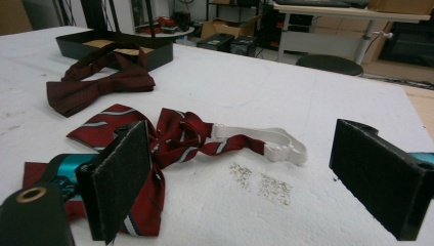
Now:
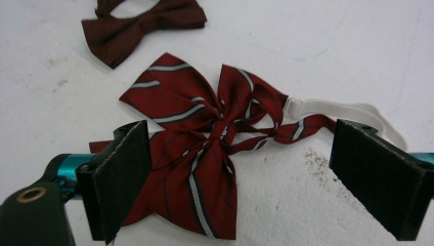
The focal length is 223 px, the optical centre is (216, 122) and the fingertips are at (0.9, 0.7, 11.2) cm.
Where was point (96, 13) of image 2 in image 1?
[62, 80]
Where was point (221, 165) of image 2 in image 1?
[151, 174]
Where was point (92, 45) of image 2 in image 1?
[52, 100]
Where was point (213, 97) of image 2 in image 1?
[152, 129]
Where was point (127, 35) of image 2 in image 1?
[85, 92]
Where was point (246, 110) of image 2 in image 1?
[180, 137]
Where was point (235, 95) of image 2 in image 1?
[170, 126]
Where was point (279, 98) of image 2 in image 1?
[205, 124]
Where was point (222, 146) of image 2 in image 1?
[154, 159]
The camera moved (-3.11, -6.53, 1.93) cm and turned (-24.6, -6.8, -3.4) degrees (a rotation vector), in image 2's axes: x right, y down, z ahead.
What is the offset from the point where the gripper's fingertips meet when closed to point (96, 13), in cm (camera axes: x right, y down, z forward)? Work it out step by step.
In image 1: (62, 80)
Lens distortion: small
Corrected for the turn = (62, 80) rotated by (24.6, 6.8, 3.4) degrees = (79, -37)
Parallax in y = -37 - 13 = -50 px
Pixels from centre = -37 - 122 = -159 px
Depth = (focal length * move down - pixels from centre * move ahead) / parallax = (223 * (-6.53) - (-159) * 1.93) / (-50) = (-1456.19 - (-306.87)) / (-50) = -1149.32 / (-50) = 23.0 cm
Right of the camera = (x - centre x) * depth / focal length = (96 - 216) * 23.0 / 223 = -12.4 cm
Down from the camera = (y - centre y) * depth / focal length = (13 - 122) * 23.0 / 223 = -11.2 cm
Offset = (right, down, depth) - fingertips = (-12.4, -11.2, 23.0) - (0.9, 0.7, 11.2) = (-13.3, -11.9, 11.8) cm
Between the fingers? no
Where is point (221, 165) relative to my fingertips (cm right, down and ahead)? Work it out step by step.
In image 1: (151, 174)
Lens distortion: small
Corrected for the turn = (151, 174) rotated by (24.6, 6.8, 3.4) degrees = (179, 74)
Parallax in y = 74 - 165 = -91 px
Pixels from centre = 74 - 122 = -48 px
Depth = (focal length * move down - pixels from centre * move ahead) / parallax = (223 * (-6.53) - (-48) * 1.93) / (-91) = (-1456.19 - (-92.64)) / (-91) = -1363.55 / (-91) = 15.0 cm
Right of the camera = (x - centre x) * depth / focal length = (221 - 216) * 15.0 / 223 = 0.3 cm
Down from the camera = (y - centre y) * depth / focal length = (165 - 122) * 15.0 / 223 = 2.9 cm
Offset = (right, down, depth) - fingertips = (0.3, 2.9, 15.0) - (0.9, 0.7, 11.2) = (-0.6, 2.2, 3.8) cm
Between the fingers? no
